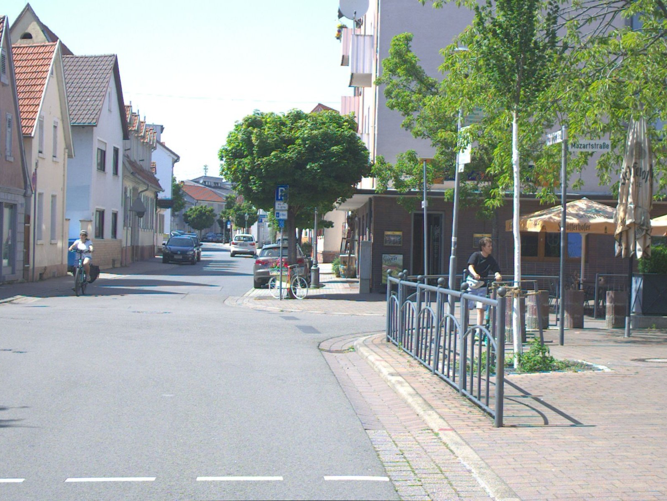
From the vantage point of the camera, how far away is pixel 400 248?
4048 cm

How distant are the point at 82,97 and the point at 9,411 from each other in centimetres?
3794

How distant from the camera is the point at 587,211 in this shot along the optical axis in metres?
33.5

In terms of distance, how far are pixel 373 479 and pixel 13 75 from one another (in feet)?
110

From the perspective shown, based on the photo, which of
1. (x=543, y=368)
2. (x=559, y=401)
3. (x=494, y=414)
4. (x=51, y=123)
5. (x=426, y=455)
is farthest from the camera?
(x=51, y=123)

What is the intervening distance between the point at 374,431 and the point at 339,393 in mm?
2940

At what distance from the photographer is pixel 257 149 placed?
38.5 metres

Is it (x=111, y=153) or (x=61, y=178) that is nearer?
(x=61, y=178)

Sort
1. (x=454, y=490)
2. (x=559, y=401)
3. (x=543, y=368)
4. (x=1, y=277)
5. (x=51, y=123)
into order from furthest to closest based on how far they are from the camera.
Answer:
(x=51, y=123) → (x=1, y=277) → (x=543, y=368) → (x=559, y=401) → (x=454, y=490)

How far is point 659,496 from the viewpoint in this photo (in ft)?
26.0

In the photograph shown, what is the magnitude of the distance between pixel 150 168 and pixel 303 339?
163 ft

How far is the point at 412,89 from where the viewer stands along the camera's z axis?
1366 inches

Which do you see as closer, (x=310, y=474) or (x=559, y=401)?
(x=310, y=474)

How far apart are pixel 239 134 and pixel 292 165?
2.74 m

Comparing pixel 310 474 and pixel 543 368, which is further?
pixel 543 368

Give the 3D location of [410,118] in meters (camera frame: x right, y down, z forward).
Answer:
(2.17, -3.71, 40.44)

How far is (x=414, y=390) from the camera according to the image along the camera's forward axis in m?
13.6

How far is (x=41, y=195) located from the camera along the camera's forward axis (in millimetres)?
44578

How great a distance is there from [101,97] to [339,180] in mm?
23635

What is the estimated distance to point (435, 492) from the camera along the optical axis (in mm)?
8280

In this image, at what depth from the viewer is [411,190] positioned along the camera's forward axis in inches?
1433

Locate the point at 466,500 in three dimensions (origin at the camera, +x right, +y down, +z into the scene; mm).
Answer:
(733, 1370, 7914)

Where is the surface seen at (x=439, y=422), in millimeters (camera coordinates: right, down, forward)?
(836, 1348, 11295)
